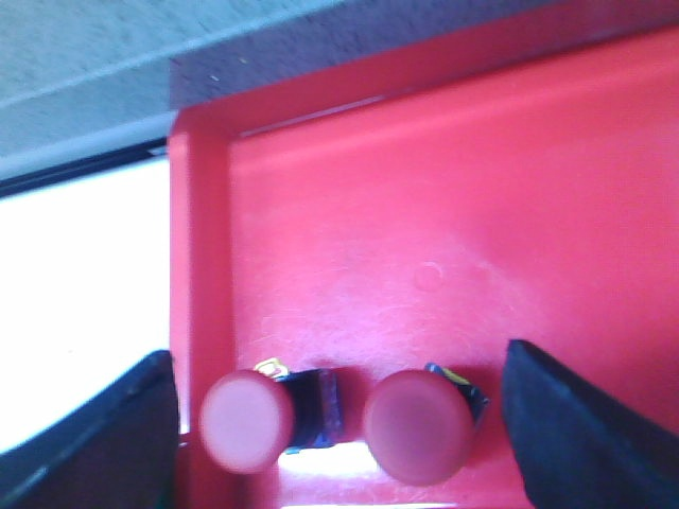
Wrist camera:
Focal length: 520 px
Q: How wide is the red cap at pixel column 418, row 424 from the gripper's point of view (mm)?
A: Around 37 mm.
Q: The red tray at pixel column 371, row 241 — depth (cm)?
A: Around 28.1 cm.
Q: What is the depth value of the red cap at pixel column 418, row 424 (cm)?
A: Around 17.7 cm.
